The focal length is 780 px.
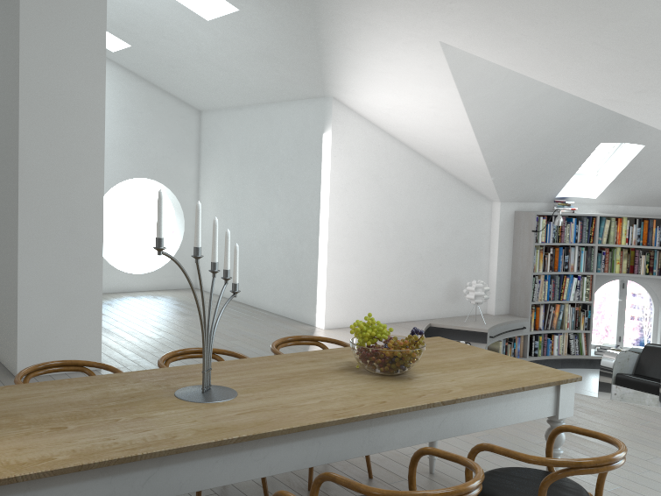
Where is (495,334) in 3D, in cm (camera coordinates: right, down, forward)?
(200, 105, 955)

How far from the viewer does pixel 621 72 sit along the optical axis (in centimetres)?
579

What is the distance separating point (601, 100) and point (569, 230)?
4166mm

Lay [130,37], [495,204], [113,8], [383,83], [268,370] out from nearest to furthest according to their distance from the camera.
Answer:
[268,370] < [383,83] < [113,8] < [130,37] < [495,204]

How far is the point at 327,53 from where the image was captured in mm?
7455

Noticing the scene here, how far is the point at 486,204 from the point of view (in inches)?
399

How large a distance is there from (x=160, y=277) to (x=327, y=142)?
3.85m

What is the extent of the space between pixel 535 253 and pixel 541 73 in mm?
4229

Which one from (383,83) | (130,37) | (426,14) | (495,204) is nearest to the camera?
(426,14)

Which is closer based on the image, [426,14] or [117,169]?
[426,14]

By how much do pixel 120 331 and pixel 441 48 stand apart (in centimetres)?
443

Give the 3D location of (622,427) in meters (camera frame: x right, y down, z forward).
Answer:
(2.11, 1.29, 5.71)

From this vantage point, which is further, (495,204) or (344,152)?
(495,204)

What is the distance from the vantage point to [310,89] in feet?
28.4

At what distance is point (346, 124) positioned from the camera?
8.72 meters

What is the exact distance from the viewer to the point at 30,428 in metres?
2.74

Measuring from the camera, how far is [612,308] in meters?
25.9

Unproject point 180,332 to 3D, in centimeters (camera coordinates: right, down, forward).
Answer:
(-161, 91, 832)

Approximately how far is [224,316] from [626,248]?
5461 millimetres

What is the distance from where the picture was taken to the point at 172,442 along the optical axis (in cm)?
266

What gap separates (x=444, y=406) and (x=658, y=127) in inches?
161

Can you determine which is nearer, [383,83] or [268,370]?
[268,370]

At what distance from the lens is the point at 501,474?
3.35m
